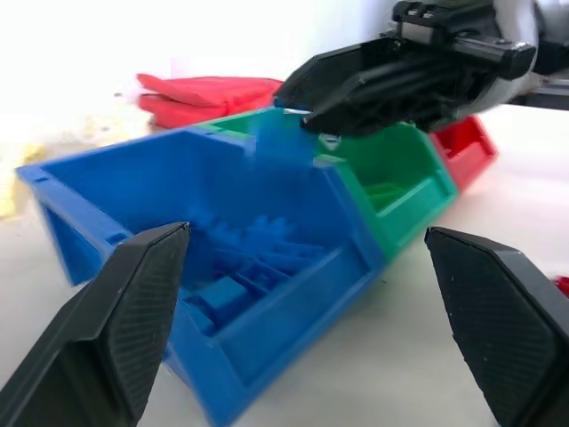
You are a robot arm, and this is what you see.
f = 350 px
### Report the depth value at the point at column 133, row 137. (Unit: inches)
approximately 18.1 in

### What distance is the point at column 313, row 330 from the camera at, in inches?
approximately 6.2 in

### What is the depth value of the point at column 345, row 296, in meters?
approximately 0.175 m

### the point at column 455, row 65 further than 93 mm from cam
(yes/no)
yes

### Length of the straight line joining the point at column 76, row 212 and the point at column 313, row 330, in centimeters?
approximately 11.8 cm

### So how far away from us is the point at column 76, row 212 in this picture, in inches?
approximately 6.1 in

